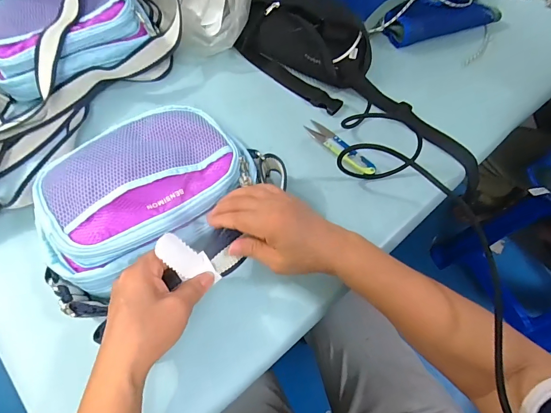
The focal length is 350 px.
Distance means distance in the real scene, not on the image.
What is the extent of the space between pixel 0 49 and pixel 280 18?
1.194ft

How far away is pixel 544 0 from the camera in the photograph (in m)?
0.621

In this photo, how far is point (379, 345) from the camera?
0.492 m

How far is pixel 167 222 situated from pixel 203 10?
381 millimetres

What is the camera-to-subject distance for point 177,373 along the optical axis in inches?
13.01

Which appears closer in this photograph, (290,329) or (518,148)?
(290,329)

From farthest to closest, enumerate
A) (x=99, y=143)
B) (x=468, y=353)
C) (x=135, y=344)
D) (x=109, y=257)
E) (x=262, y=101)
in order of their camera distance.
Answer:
(x=262, y=101)
(x=99, y=143)
(x=109, y=257)
(x=468, y=353)
(x=135, y=344)

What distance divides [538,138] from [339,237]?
2.668ft

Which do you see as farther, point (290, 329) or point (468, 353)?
point (290, 329)

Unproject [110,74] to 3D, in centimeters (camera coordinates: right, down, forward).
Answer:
(-22.0, -17.8, 48.1)

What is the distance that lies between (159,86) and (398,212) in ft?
1.237

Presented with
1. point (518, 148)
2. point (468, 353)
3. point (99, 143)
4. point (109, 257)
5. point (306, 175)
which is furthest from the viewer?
point (518, 148)

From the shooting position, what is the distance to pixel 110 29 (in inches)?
18.88

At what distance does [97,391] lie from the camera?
24.9 cm

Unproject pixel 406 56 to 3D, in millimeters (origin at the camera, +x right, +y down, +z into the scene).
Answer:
(219, -250, 564)

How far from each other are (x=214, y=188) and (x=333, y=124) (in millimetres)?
205

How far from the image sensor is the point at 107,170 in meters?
0.397

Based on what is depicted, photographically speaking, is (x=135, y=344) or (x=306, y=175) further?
(x=306, y=175)

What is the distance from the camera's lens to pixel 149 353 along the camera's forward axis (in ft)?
0.858

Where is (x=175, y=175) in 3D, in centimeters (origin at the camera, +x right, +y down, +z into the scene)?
(-10.3, -3.2, 36.9)

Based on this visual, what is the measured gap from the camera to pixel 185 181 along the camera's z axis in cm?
37.2

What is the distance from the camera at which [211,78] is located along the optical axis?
1.735 feet

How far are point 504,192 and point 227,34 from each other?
0.756 meters
